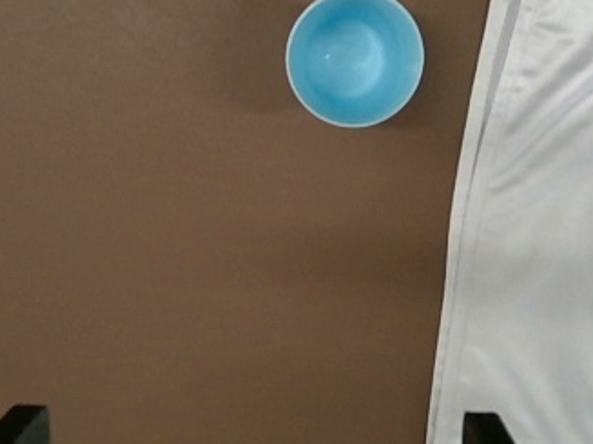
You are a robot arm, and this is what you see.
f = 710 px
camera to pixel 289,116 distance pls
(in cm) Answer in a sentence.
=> From the lens, pixel 289,116 is about 47.6 cm away.
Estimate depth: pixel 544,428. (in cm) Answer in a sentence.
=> In camera coordinates, pixel 544,428 has a depth of 52.2 cm.
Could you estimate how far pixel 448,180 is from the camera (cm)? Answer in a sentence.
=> From the viewpoint of this photo, pixel 448,180 is 48.4 cm away.
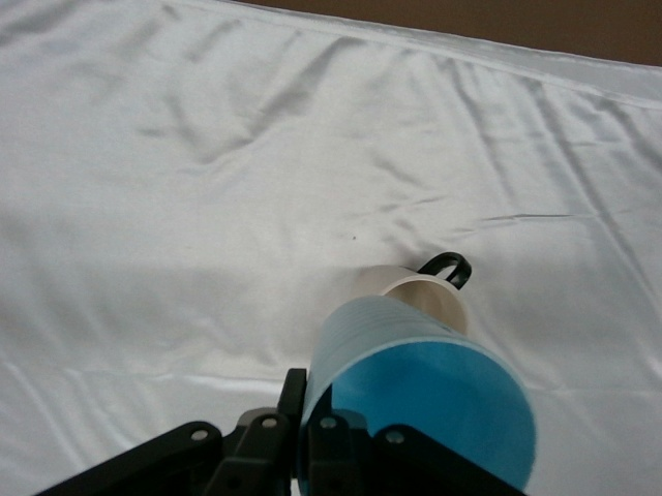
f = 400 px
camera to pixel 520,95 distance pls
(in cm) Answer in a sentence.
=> From the lens, pixel 520,95 is about 41.1 cm away.
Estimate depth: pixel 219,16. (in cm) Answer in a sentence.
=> In camera coordinates, pixel 219,16 has a depth of 35.5 cm.
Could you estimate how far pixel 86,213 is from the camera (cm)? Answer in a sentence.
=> From the viewpoint of this photo, pixel 86,213 is 35.5 cm away.
